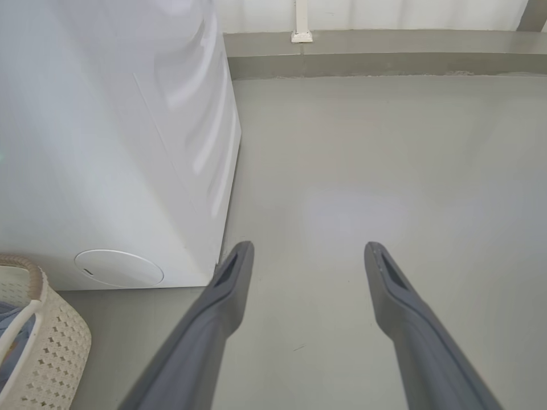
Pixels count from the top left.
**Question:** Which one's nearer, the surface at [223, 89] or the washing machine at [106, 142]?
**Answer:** The washing machine at [106, 142]

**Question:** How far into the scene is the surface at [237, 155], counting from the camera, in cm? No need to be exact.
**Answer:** Approximately 60 cm

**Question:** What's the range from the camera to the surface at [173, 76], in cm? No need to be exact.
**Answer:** Approximately 29 cm

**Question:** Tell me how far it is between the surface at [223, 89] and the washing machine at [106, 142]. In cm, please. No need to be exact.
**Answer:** Approximately 31 cm

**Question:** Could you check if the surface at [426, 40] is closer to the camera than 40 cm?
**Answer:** No

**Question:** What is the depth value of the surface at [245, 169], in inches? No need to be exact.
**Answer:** Approximately 24 in

